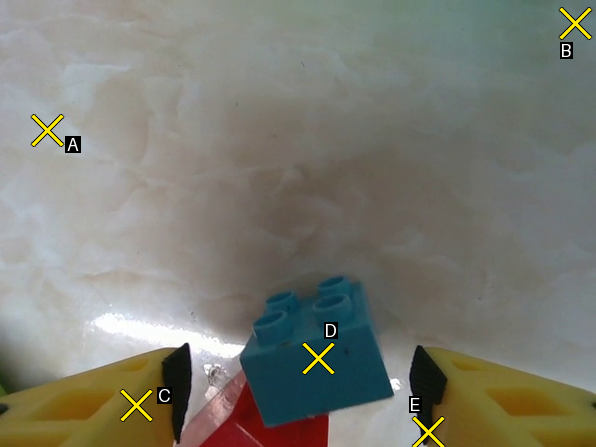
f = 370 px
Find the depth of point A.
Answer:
11.5 cm
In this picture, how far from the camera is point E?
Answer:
8.4 cm
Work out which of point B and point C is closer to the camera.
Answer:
point C
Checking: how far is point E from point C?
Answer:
6.4 cm
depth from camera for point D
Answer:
8.1 cm
